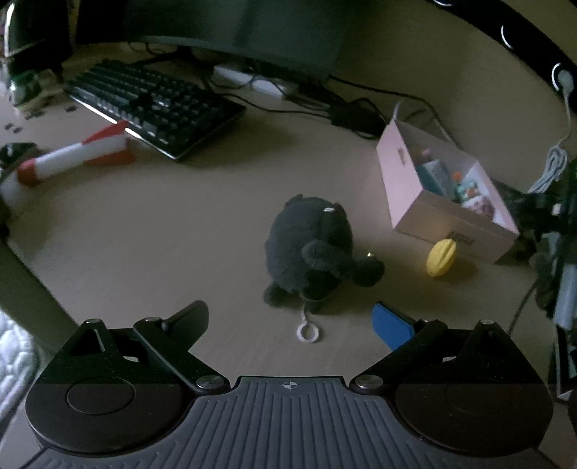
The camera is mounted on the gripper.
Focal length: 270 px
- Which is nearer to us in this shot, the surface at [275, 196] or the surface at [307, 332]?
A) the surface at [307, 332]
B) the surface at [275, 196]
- A
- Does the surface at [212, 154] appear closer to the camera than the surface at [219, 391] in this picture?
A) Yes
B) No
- B
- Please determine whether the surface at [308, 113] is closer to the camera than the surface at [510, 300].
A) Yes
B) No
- B
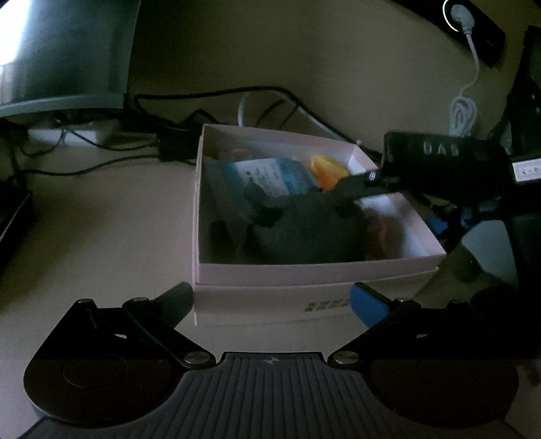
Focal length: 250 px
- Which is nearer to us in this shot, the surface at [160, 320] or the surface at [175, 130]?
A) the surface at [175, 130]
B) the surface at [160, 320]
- B
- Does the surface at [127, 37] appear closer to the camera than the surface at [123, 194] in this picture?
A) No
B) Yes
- B
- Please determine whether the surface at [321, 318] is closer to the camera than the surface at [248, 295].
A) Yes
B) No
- B
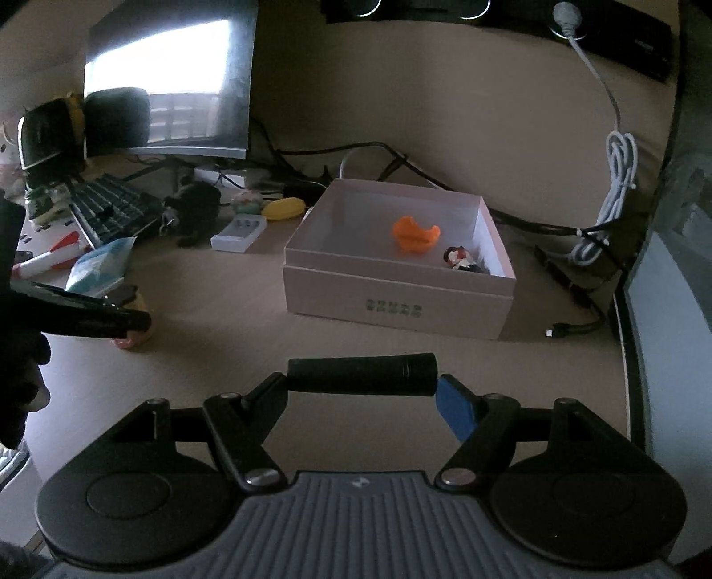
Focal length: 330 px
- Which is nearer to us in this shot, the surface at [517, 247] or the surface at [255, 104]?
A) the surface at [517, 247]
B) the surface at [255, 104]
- A
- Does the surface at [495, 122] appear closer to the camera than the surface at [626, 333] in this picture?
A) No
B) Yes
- A
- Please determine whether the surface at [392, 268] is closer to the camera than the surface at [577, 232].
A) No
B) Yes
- B
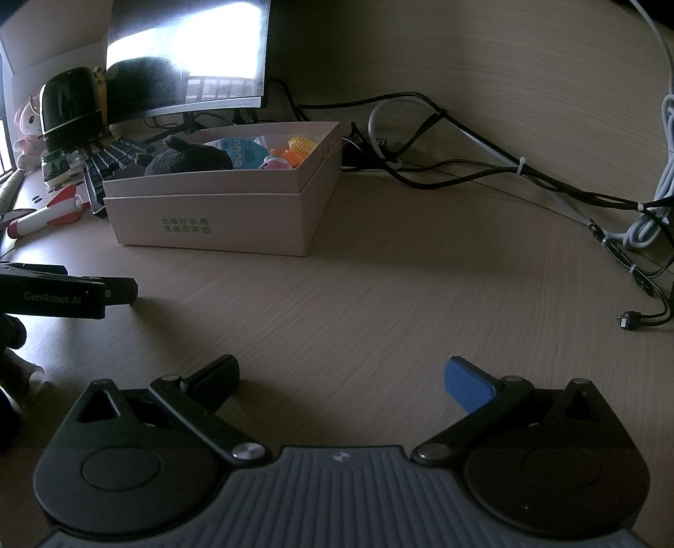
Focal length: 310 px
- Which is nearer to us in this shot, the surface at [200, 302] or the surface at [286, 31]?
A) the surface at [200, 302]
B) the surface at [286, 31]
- A
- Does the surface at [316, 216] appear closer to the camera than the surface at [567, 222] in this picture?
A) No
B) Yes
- B
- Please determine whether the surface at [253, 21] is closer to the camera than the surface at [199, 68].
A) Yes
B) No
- A
